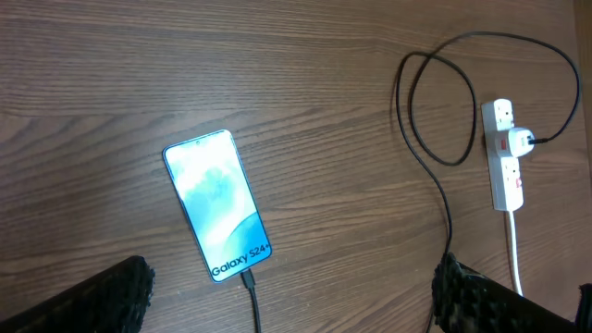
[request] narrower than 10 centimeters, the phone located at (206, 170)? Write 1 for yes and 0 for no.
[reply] 1
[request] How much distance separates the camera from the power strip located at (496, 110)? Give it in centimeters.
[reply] Along the camera's viewing axis, the power strip located at (496, 110) is 53.7 centimeters out.
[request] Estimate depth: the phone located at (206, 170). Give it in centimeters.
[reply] The depth of the phone located at (206, 170) is 32.7 centimeters.
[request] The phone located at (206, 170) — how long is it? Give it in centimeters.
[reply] In the real world, the longest dimension of the phone located at (206, 170) is about 15.7 centimeters.
